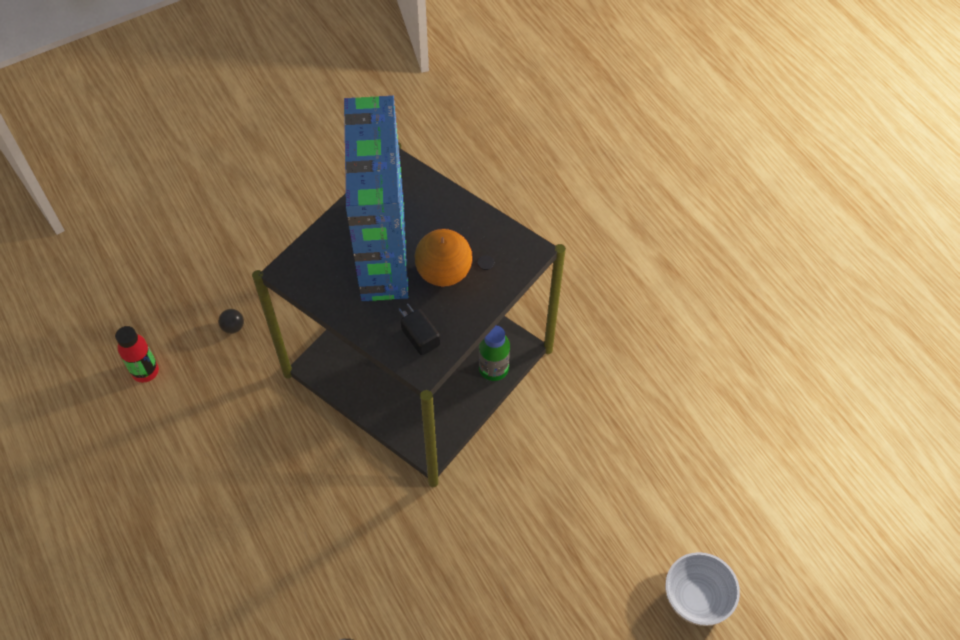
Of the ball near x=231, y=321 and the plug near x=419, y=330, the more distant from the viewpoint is the ball.
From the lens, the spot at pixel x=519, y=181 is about 187 cm away.
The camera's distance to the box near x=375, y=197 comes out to 124 cm.
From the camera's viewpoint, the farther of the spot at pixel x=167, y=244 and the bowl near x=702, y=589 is the spot at pixel x=167, y=244.
